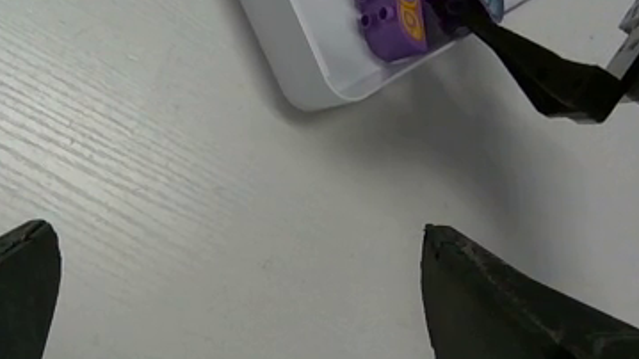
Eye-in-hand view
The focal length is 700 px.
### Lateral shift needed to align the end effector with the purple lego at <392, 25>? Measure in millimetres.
right: 79 mm

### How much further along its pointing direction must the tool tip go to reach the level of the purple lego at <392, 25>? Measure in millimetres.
236 mm

